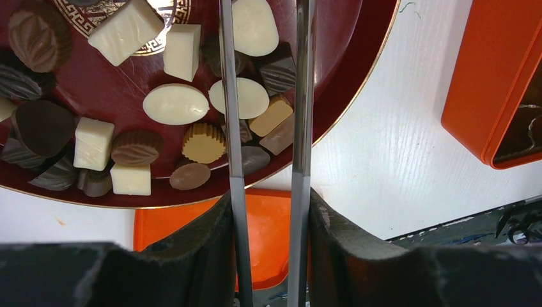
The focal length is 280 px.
(1) To be horizontally centred in the wrist-camera photo, does the chocolate seen at [138, 145] need to move right or left?
Solution: right
(2) Compared with the orange box seen at [499, 55], is the chocolate seen at [138, 145] on the right or the left in the picture?
Solution: left
(3) Determine if the red plate seen at [102, 91] sits right or left of the orange box seen at [499, 55] in the picture.
Solution: left
